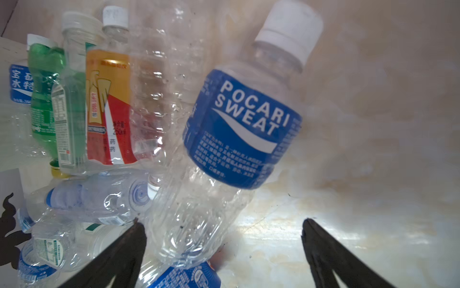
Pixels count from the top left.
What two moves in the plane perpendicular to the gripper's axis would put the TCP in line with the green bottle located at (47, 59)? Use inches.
To line the gripper up with the green bottle located at (47, 59) in its own frame, it should move 8.2 inches to the left and 3.1 inches up.
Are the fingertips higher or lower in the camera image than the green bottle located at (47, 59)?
In the camera image, the fingertips appear lower than the green bottle located at (47, 59).
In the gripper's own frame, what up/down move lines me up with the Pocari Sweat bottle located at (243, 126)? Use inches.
The up/down offset of the Pocari Sweat bottle located at (243, 126) from the tool axis, in the gripper's own frame, is 2.3 inches up.
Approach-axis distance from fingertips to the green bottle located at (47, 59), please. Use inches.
The gripper's remaining advance to be level with the green bottle located at (47, 59) is 6.0 inches.
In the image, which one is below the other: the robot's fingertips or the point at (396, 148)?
In the image, the robot's fingertips are below the point at (396, 148).
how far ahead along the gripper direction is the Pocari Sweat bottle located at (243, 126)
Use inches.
The Pocari Sweat bottle located at (243, 126) lies ahead of the gripper tips, along the gripper axis, by 0.3 inches.
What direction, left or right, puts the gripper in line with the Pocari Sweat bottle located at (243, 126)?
Relative to the end effector, the Pocari Sweat bottle located at (243, 126) falls on the right.
